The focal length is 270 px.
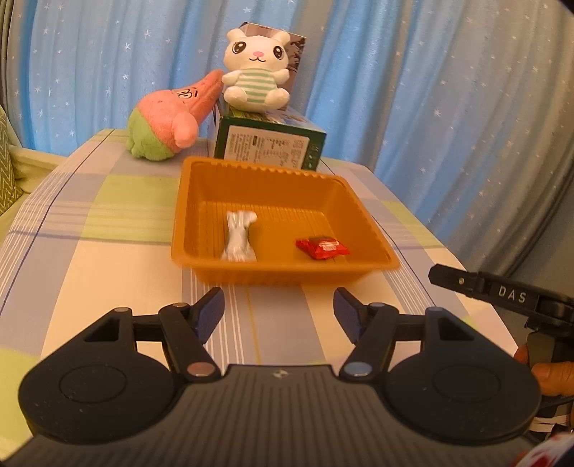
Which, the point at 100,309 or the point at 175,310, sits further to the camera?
the point at 100,309

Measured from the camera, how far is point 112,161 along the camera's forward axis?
45.3cm

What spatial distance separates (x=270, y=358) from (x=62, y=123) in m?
1.190

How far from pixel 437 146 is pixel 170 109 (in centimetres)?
82.3

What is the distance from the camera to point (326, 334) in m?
0.285

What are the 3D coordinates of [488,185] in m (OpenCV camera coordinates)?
(0.877, -0.174, 0.867)

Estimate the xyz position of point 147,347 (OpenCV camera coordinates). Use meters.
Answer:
(-0.123, 0.112, 0.209)

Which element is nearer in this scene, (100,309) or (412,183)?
(100,309)

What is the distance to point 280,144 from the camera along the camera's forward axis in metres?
0.478

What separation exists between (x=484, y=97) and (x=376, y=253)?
86.2 cm

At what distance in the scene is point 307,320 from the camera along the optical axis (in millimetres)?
295

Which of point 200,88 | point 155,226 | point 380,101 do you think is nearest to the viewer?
point 155,226

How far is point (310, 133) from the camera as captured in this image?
0.482m

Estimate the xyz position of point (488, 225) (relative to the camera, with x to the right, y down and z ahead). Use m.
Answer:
(0.923, -0.009, 0.921)

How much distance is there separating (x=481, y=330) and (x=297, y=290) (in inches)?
13.15

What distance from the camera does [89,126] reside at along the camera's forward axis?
2.610 feet

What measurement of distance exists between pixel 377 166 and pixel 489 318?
64.5 centimetres

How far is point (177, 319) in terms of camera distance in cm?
8.4

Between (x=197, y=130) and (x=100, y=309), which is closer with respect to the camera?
(x=100, y=309)

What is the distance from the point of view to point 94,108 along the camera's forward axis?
2.449ft

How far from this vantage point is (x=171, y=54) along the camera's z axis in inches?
25.48

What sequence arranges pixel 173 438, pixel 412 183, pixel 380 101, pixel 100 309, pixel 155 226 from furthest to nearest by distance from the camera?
pixel 412 183, pixel 380 101, pixel 155 226, pixel 100 309, pixel 173 438

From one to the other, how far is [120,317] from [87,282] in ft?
0.761
